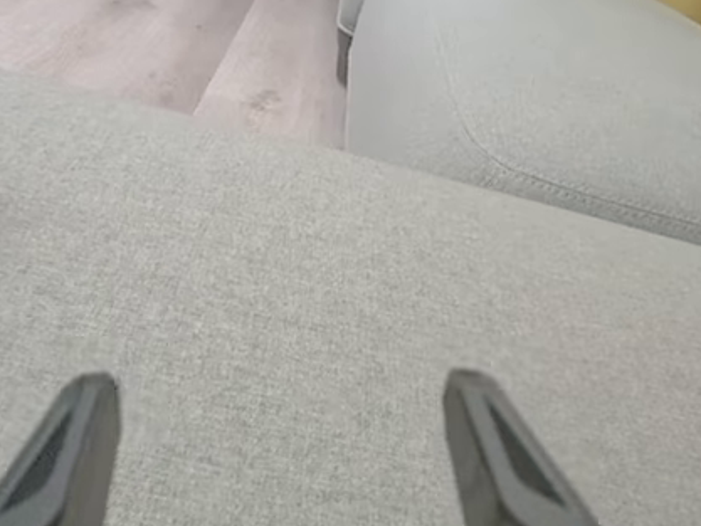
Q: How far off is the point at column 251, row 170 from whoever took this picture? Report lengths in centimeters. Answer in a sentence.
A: The camera sees the point at column 251, row 170 at a depth of 36.1 cm.
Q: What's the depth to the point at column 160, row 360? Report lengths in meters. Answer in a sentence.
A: The range from the camera to the point at column 160, row 360 is 0.224 m.
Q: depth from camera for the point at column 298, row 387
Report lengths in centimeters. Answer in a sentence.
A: The camera is separated from the point at column 298, row 387 by 23.0 cm.
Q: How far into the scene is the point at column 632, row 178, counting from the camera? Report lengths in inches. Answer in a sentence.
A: The estimated depth of the point at column 632, row 178 from the camera is 24.7 in.
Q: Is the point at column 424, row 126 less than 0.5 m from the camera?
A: No
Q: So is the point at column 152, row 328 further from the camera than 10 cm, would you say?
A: Yes
